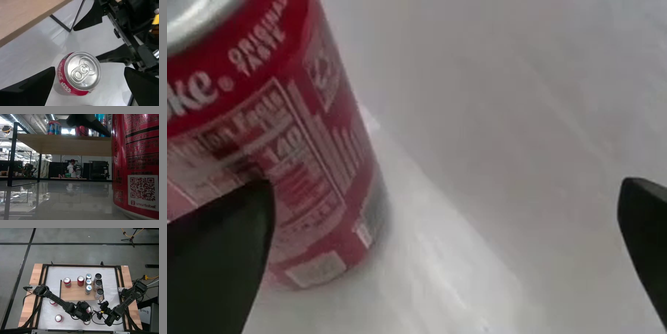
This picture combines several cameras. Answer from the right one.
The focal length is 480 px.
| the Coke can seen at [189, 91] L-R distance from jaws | 52 millimetres left |
